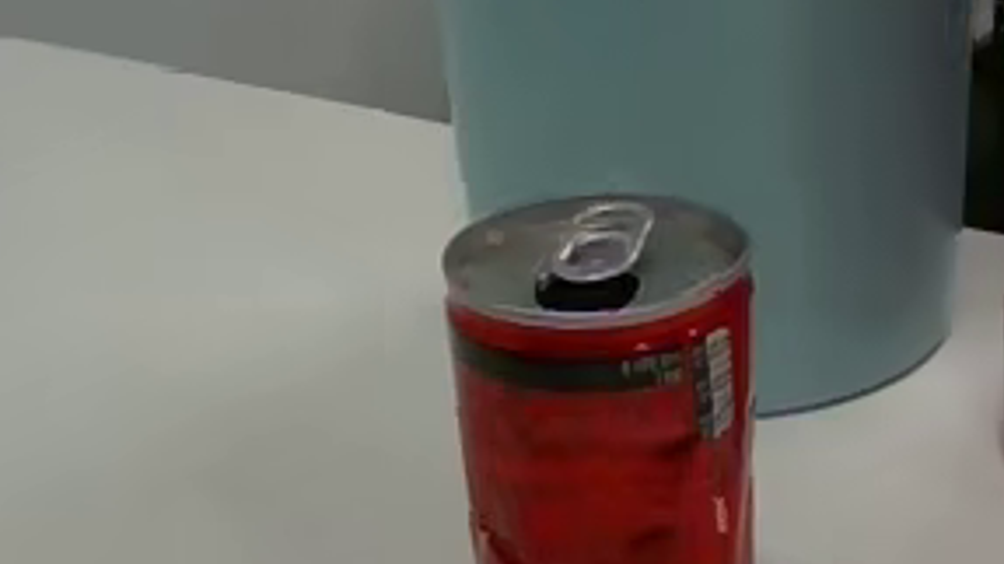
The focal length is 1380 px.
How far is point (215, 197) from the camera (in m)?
0.573
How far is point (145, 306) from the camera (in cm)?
47.8
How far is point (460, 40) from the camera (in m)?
0.376
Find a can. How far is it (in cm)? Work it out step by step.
Location: (599, 492)
Endpoints: (470, 499), (750, 499)
Size in pixels = 750 - 470 = 280 px
Actual size ~ 4.8 cm
Distance from the camera = focal length * actual size / size in pixels = 1380 * 4.8 / 280 = 23.7 cm
